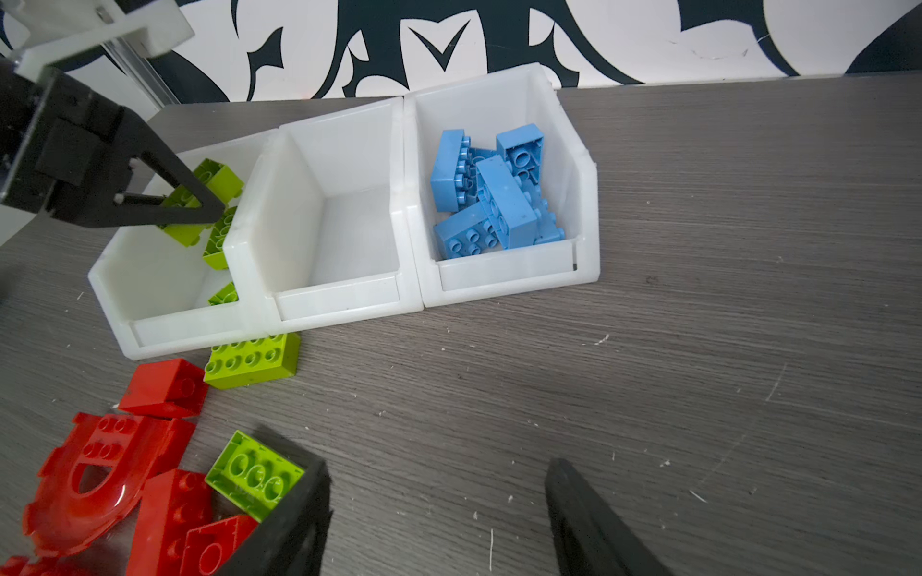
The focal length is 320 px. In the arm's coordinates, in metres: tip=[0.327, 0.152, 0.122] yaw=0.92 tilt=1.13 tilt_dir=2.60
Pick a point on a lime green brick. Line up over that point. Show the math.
Lime green brick: pixel (251, 474)
Going straight down, the gripper lands at: (483, 511)
Gap right in the picture: about -0.144 m
Gap up in the picture: about 0.021 m
Picture right, in the arm's axes = (cos(yaw), sin(yaw)) = (cos(0.92), sin(0.92)) = (0.606, 0.796)
Picture up, in the arm's axes = (-sin(yaw), cos(yaw)) = (-0.796, 0.606)
Move = gap right * picture right + gap up * picture up = -0.144 * (0.606, 0.796) + 0.021 * (-0.796, 0.606) = (-0.104, -0.102) m
Target = tip + move = (0.327, 0.152) + (-0.104, -0.102) = (0.223, 0.050) m
Distance to move = sqrt((-0.104)^2 + (-0.102)^2) = 0.146 m
Lined up already (within 0.02 m)? 0.146 >= 0.02, so no
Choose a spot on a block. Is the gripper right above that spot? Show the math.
Block: pixel (245, 363)
Going straight down, the gripper lands at: (483, 511)
Gap right in the picture: about -0.164 m
Gap up in the picture: about 0.088 m
Picture right, in the arm's axes = (cos(yaw), sin(yaw)) = (cos(0.92), sin(0.92)) = (0.606, 0.796)
Picture up, in the arm's axes = (-sin(yaw), cos(yaw)) = (-0.796, 0.606)
Move = gap right * picture right + gap up * picture up = -0.164 * (0.606, 0.796) + 0.088 * (-0.796, 0.606) = (-0.169, -0.077) m
Target = tip + move = (0.327, 0.152) + (-0.169, -0.077) = (0.158, 0.075) m
Distance to move = sqrt((-0.169)^2 + (-0.077)^2) = 0.186 m
Lined up (within 0.02 m)? 0.186 >= 0.02, so no
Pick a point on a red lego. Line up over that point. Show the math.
Red lego: pixel (168, 390)
Going straight down, the gripper lands at: (483, 511)
Gap right in the picture: about -0.212 m
Gap up in the picture: about 0.070 m
Picture right, in the arm's axes = (cos(yaw), sin(yaw)) = (cos(0.92), sin(0.92)) = (0.606, 0.796)
Picture up, in the arm's axes = (-sin(yaw), cos(yaw)) = (-0.796, 0.606)
Move = gap right * picture right + gap up * picture up = -0.212 * (0.606, 0.796) + 0.070 * (-0.796, 0.606) = (-0.184, -0.126) m
Target = tip + move = (0.327, 0.152) + (-0.184, -0.126) = (0.143, 0.026) m
Distance to move = sqrt((-0.184)^2 + (-0.126)^2) = 0.223 m
Lined up already (within 0.02 m)? 0.223 >= 0.02, so no
